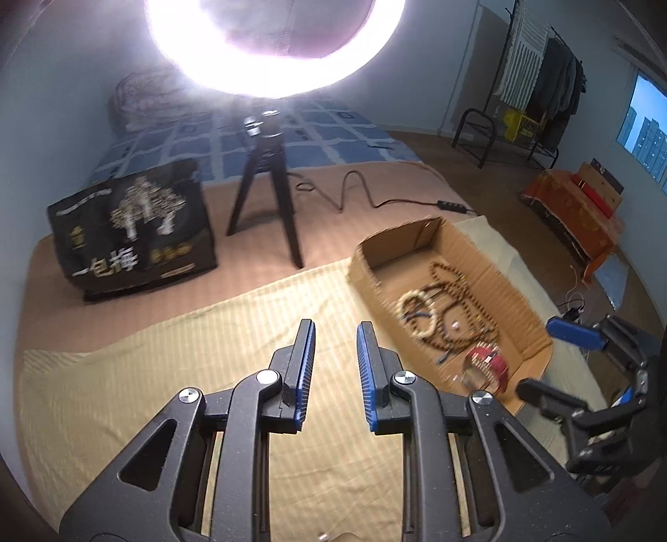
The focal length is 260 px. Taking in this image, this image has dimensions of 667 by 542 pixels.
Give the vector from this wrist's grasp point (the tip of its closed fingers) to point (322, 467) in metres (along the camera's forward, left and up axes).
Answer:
(0.058, 0.011, -0.160)

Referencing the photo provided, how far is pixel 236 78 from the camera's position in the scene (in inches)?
7.02

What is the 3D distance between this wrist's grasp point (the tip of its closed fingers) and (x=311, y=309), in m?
0.176

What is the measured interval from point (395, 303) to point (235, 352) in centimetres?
20.2

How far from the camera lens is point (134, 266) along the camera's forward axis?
25.3 cm

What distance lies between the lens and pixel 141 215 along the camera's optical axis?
0.790 ft

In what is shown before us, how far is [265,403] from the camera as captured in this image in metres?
0.068

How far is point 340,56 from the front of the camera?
210 millimetres

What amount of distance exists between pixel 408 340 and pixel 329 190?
33.5 centimetres

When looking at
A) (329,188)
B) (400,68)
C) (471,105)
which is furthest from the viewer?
(471,105)

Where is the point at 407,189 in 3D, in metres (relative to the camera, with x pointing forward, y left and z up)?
(0.524, -0.157, 0.159)

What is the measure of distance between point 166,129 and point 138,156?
0.195 meters

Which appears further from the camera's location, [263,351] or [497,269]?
[497,269]

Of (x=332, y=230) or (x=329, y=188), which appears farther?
(x=329, y=188)

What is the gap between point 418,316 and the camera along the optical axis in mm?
309

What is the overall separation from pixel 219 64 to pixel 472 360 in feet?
1.295

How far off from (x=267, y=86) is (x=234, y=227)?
0.226 m

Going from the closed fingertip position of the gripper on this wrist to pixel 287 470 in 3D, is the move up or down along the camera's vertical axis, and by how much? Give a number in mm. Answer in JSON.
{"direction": "down", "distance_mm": 161}

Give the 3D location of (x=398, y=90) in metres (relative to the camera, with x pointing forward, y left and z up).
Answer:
(1.499, -0.463, 1.236)

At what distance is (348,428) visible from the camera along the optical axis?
0.218 meters

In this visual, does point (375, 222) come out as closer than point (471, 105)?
Yes

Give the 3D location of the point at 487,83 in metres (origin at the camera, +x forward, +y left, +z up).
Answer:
(1.538, -1.351, 1.586)

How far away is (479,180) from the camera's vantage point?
1.411 metres

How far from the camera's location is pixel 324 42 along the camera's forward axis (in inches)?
7.56

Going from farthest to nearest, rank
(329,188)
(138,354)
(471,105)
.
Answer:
(471,105)
(329,188)
(138,354)

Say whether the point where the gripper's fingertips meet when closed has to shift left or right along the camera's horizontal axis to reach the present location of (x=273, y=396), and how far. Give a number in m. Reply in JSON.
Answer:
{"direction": "left", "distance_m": 0.019}

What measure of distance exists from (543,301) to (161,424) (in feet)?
1.797
